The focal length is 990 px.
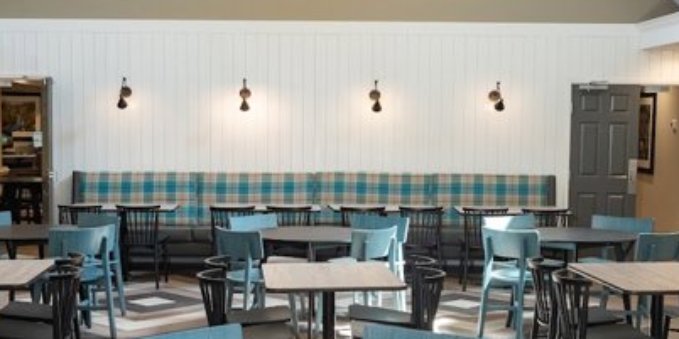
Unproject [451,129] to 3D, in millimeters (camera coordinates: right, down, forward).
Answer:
(1223, -440, 10849)

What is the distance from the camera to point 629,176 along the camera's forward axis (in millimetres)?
10713

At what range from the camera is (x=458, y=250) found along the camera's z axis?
1016 centimetres

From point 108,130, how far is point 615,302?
5550 millimetres

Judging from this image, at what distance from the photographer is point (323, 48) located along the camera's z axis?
1076cm

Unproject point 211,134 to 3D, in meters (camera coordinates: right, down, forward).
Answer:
(-1.40, -0.39, 10.77)

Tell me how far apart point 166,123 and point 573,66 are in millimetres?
4464

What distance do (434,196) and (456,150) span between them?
1.86 feet

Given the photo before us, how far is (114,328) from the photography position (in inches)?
277

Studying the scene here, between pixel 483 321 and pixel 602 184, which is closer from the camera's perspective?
pixel 483 321

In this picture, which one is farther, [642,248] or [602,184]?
[602,184]

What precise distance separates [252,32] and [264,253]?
13.0ft

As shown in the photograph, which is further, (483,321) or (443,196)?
(443,196)

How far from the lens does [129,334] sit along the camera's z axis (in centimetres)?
715

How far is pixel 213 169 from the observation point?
10.8 metres

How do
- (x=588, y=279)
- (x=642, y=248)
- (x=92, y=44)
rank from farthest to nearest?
(x=92, y=44) > (x=642, y=248) > (x=588, y=279)

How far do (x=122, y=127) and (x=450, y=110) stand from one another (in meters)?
3.58

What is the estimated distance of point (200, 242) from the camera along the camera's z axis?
33.2ft

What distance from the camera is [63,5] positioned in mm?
10610

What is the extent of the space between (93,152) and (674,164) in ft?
22.5

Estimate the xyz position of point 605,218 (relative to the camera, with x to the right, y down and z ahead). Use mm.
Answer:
(2060, 382, 7715)

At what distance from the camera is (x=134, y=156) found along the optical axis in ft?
35.2

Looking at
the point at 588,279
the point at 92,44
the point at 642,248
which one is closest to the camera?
the point at 588,279
